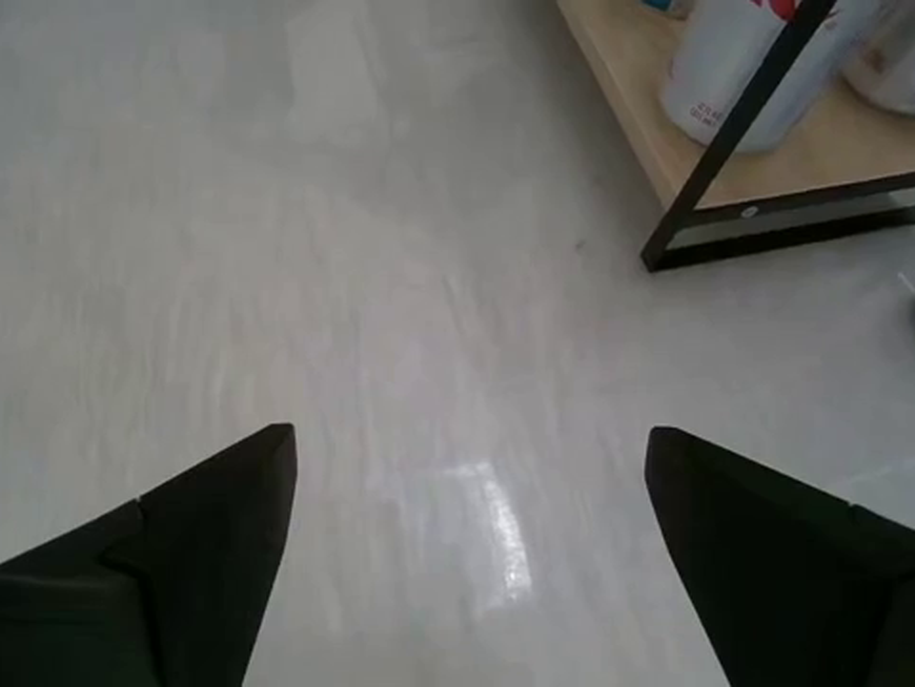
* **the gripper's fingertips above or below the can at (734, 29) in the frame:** below
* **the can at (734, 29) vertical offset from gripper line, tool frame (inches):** up 3.5
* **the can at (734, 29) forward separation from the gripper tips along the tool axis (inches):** 6.8
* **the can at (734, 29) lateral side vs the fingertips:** right
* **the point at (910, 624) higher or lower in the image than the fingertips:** lower
